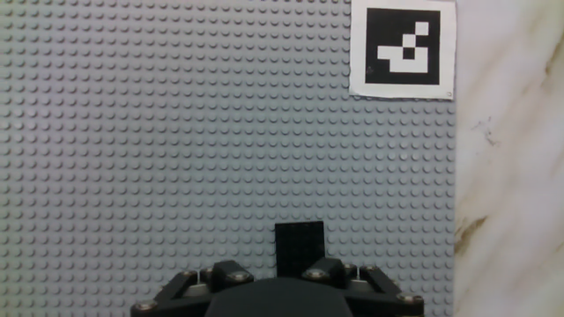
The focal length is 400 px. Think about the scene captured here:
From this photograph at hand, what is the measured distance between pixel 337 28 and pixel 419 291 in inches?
7.32

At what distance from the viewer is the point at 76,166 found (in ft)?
0.832

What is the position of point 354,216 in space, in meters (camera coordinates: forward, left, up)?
(0.266, -0.047, -0.041)

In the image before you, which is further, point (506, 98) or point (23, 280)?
point (506, 98)

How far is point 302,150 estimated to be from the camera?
0.868 feet

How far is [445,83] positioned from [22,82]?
0.899 ft

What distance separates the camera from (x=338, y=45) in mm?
266

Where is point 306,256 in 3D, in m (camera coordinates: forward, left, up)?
(0.260, -0.014, -0.067)

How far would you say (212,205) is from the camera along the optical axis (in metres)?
0.260

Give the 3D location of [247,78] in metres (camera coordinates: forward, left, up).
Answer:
(0.260, 0.025, 0.050)

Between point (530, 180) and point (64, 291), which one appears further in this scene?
point (530, 180)

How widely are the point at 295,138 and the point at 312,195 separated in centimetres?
4.0

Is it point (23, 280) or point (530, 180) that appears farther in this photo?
point (530, 180)

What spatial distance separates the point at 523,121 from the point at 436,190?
0.079 meters

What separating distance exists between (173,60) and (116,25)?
0.041m

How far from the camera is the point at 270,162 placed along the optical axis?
262mm

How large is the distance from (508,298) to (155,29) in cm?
29.9

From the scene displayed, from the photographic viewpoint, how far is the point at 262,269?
0.863 ft

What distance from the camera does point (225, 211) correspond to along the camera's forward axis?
0.851ft

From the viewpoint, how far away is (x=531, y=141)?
0.278 metres

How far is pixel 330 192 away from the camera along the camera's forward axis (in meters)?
0.265
